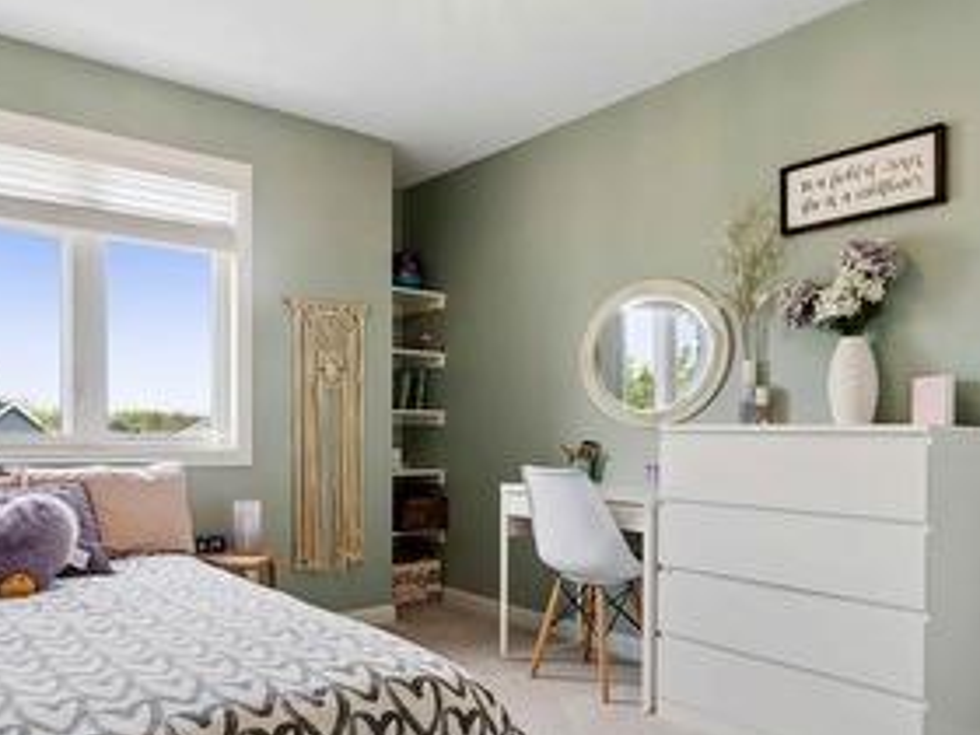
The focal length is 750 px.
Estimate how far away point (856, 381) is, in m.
2.523
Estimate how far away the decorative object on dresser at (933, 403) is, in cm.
235.7
